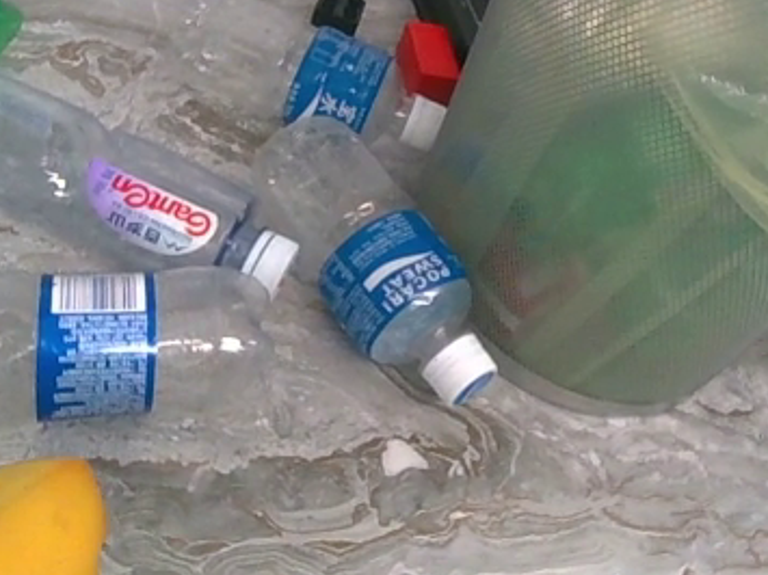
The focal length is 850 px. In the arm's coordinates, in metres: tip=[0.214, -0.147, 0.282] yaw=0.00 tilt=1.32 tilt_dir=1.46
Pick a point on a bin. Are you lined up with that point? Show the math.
Bin: at (762, 119)
Where the gripper would land, going straight down: below the picture
Gap right in the picture ≈ 0.110 m
Gap up in the picture ≈ 0.186 m
Picture right, in the arm's axes = (cos(yaw), sin(yaw)) = (cos(0.00), sin(0.00)) = (1.000, 0.000)
Picture up, in the arm's axes = (-sin(yaw), cos(yaw)) = (0.000, 1.000)
Move = gap right × picture right + gap up × picture up = 0.110 × (1.000, 0.000) + 0.186 × (0.000, 1.000) = (0.110, 0.186) m
New position = tip + move = (0.214, -0.147) + (0.110, 0.186) = (0.324, 0.039) m
Length of the move = √(0.110² + 0.186²) = 0.216 m
Lined up (within 0.02 m)? 0.216 ≥ 0.02, so no
